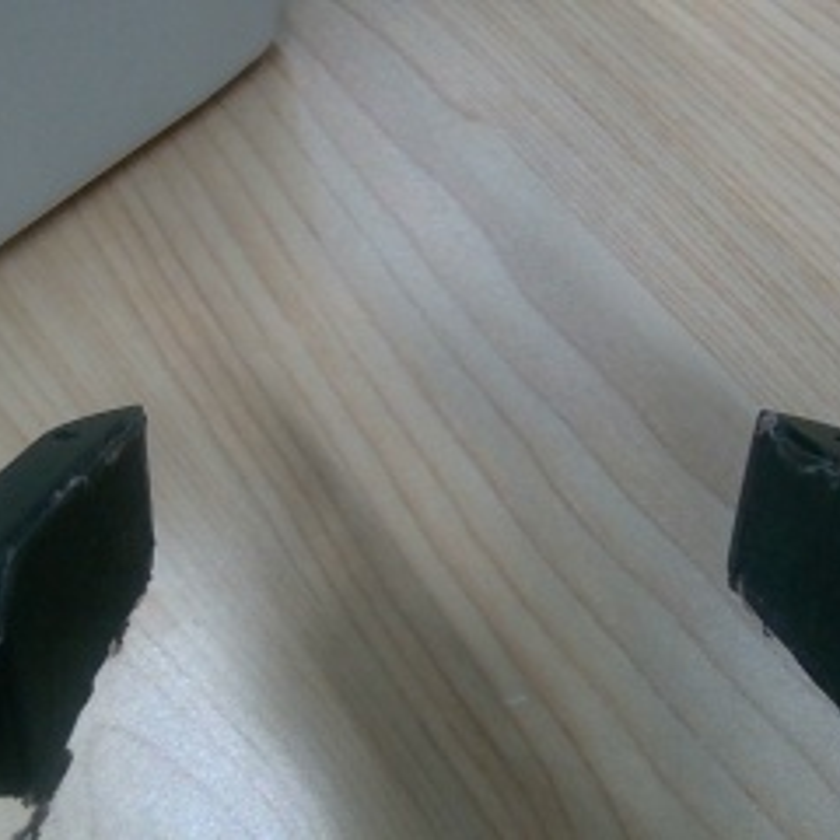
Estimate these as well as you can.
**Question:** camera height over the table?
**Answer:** About 139 mm

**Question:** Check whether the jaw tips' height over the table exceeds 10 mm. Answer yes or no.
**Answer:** Yes

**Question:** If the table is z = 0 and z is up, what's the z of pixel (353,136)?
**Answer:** About 0 mm

